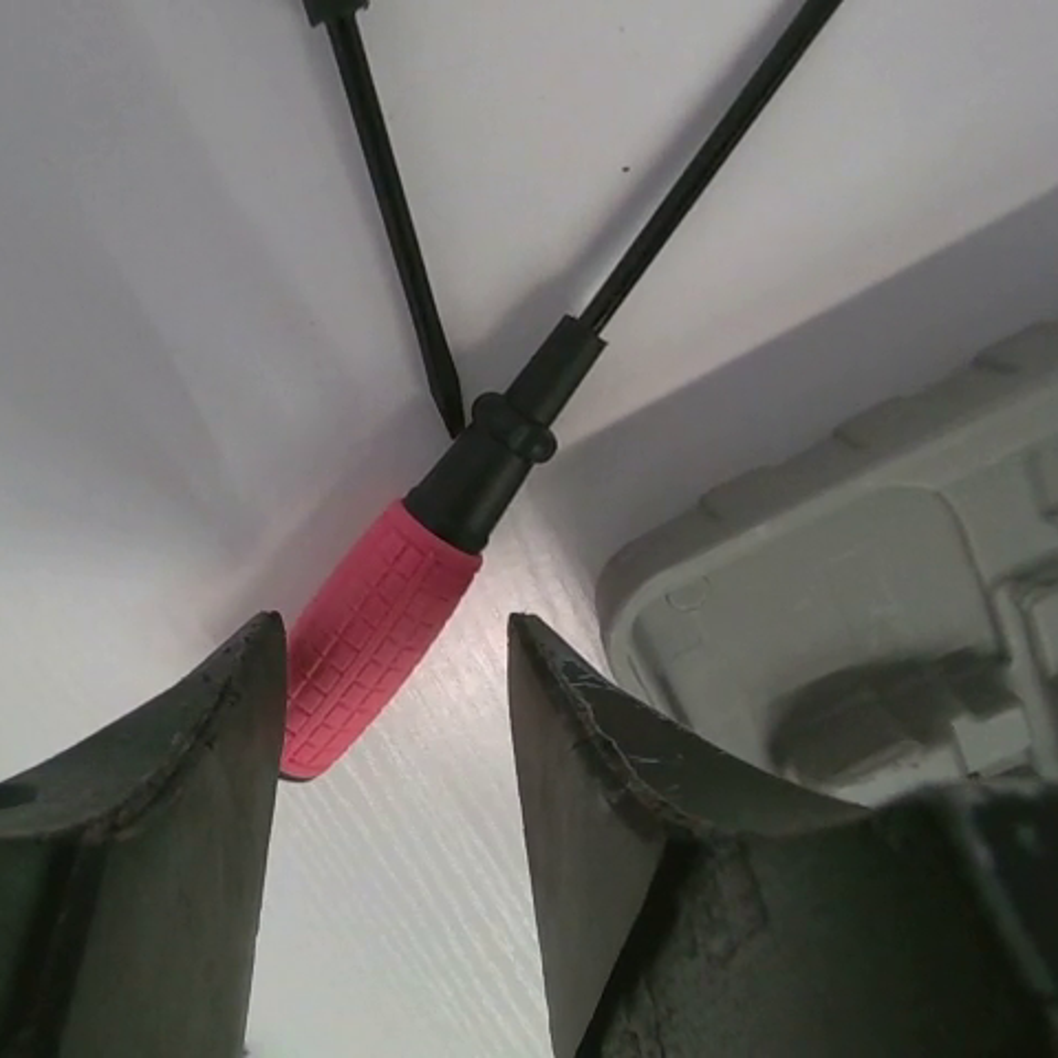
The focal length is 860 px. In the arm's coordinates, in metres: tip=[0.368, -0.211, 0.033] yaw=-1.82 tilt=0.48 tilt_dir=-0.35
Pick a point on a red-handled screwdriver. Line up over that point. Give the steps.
Red-handled screwdriver: pixel (373, 618)
Spot straight below the gripper: (395, 637)
Gap right in the image ≈ -0.004 m
Gap up in the image ≈ 0.004 m
Image right, in the arm's axes = (cos(yaw), sin(yaw)) = (cos(-1.82), sin(-1.82)) = (-0.247, -0.969)
Image up, in the arm's axes = (-sin(yaw), cos(yaw)) = (0.969, -0.247)
Move = gap right * image right + gap up * image up = -0.004 * (-0.247, -0.969) + 0.004 * (0.969, -0.247) = (0.005, 0.003) m
Goal = tip + move = (0.368, -0.211) + (0.005, 0.003) = (0.373, -0.208) m
Distance to move = sqrt(0.005^2 + 0.003^2) = 0.006 m
Already lined up (within 0.02 m)? 0.006 < 0.02, so yes
